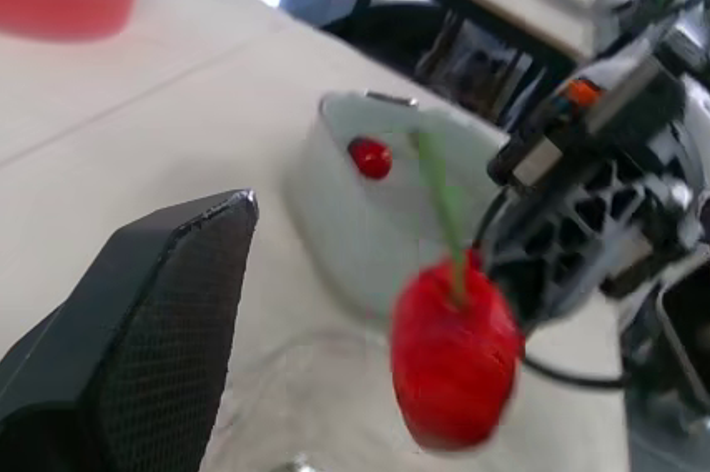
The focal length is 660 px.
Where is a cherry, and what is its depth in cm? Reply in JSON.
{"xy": [373, 158], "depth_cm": 46.2}
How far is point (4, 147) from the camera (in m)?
0.37
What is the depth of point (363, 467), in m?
0.30
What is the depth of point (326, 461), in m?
0.29
